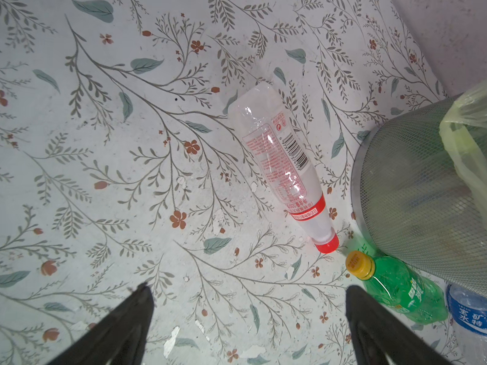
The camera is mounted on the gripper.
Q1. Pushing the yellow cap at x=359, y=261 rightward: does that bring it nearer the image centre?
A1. no

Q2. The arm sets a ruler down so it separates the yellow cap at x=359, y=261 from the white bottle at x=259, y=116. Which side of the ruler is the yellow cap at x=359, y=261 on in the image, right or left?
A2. right

